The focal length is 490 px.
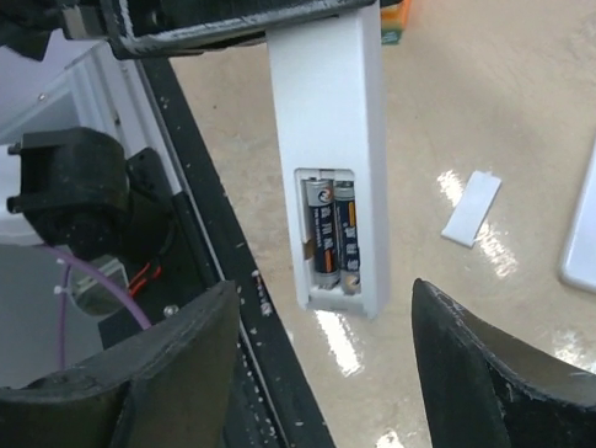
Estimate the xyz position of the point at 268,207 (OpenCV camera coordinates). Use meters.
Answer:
(-0.027, -0.015, 0.453)

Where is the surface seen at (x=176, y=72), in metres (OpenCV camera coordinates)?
(-0.138, -0.173, 0.563)

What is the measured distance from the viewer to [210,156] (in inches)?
19.91

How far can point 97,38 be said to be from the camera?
0.16 meters

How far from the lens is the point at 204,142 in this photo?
510 mm

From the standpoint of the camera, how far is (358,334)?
381 millimetres

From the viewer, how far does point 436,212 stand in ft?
1.28

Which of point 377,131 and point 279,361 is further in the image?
point 279,361

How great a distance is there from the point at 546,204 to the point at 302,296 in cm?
25.3

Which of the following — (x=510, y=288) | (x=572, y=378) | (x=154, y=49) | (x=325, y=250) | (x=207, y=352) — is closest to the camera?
(x=572, y=378)

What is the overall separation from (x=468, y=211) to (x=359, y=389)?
0.16m

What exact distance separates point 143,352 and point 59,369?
1.476 ft

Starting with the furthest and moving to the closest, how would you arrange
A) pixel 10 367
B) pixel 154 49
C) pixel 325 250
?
pixel 10 367 → pixel 325 250 → pixel 154 49

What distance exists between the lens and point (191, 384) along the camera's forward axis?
0.10 metres

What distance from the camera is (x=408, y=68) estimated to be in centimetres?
44.6

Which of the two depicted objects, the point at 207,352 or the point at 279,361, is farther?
the point at 279,361

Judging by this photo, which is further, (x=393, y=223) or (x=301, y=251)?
(x=393, y=223)

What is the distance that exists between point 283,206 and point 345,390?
17.2 centimetres

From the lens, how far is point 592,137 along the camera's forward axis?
1.186 ft

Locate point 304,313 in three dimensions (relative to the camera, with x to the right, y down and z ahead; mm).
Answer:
(5, 75, 404)

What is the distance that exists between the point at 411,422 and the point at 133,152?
1.305 ft

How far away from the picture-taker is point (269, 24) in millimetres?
152

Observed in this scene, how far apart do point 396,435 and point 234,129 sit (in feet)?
1.06
